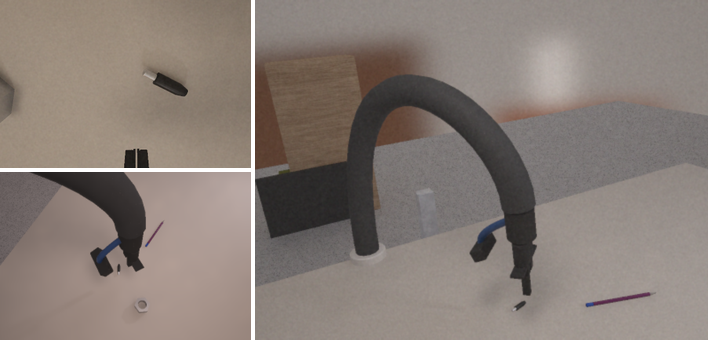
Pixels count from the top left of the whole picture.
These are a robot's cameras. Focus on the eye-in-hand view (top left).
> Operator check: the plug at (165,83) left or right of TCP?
Right
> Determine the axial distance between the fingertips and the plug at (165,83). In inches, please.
1.9 inches
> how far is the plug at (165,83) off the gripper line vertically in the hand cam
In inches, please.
Up by 1.1 inches
